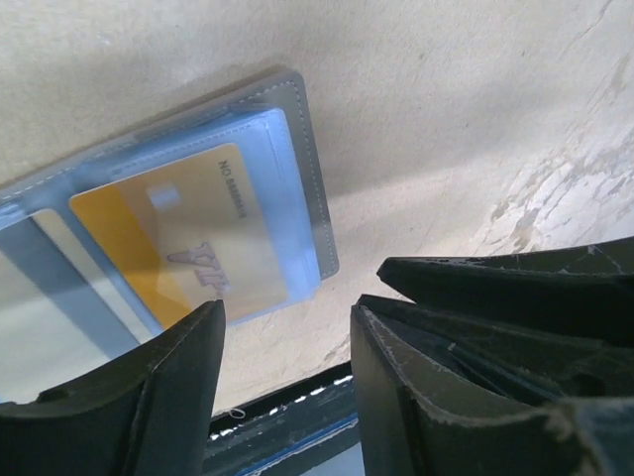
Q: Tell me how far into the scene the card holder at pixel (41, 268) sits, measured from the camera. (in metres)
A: 0.14 metres
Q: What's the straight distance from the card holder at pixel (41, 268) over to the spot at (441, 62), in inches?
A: 7 inches
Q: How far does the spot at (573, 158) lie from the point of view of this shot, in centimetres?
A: 30 centimetres
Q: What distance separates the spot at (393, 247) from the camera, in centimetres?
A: 25 centimetres
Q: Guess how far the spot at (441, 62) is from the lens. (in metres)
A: 0.19 metres
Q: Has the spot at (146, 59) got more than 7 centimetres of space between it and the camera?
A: yep
